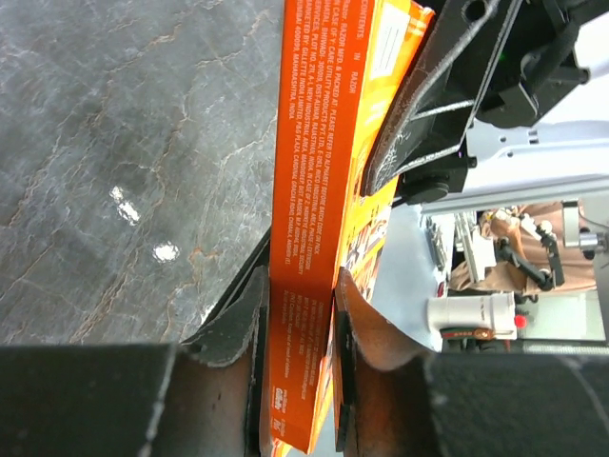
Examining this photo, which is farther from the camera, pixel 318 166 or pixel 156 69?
pixel 156 69

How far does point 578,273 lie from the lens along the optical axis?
133.7 centimetres

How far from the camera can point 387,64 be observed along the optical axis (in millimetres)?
117

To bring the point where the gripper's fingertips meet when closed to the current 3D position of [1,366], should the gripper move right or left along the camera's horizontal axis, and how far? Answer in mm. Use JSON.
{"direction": "left", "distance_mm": 26}

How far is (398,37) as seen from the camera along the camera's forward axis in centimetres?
11.7

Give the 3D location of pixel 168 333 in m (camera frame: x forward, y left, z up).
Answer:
(0.231, 0.088, -0.065)

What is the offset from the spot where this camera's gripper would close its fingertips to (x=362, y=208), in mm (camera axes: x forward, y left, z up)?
(2, -23, 27)

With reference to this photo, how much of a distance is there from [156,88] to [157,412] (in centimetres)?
25.4

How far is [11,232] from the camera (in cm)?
16.5

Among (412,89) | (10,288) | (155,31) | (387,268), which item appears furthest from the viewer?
(387,268)

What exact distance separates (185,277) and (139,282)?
1.34 inches

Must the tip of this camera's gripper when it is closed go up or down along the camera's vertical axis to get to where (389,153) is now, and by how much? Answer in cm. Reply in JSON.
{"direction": "up", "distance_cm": 4.8}

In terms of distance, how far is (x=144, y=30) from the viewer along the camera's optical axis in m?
0.239

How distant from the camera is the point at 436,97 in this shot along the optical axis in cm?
16.8

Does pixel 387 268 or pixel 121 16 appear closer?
pixel 121 16

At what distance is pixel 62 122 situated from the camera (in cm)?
18.9

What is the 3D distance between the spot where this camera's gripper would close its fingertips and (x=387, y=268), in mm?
473

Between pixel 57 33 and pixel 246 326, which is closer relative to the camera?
pixel 246 326

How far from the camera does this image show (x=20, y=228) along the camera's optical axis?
16.8cm

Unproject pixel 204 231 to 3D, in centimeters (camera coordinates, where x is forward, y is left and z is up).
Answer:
(26.7, 7.6, -0.1)

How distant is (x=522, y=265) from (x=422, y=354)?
154.2cm

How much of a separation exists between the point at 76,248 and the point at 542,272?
58.68 inches

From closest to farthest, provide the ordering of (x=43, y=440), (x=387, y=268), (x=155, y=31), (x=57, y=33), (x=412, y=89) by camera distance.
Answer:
(x=43, y=440)
(x=412, y=89)
(x=57, y=33)
(x=155, y=31)
(x=387, y=268)

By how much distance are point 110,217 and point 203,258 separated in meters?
0.072

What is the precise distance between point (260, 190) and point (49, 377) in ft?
0.992

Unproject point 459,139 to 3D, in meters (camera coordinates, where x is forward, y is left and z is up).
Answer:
(0.188, -0.076, 0.046)

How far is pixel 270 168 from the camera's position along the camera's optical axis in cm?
34.8
